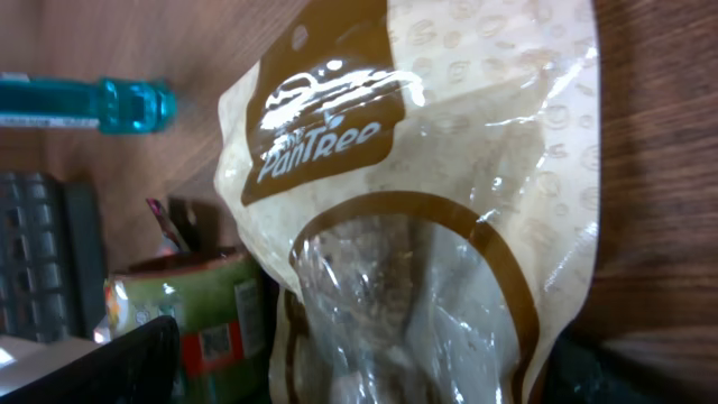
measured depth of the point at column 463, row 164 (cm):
8
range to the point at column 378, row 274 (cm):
9
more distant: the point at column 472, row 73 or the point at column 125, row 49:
point at column 125, row 49
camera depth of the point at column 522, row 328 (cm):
8
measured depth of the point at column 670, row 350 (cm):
8
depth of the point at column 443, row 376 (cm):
8
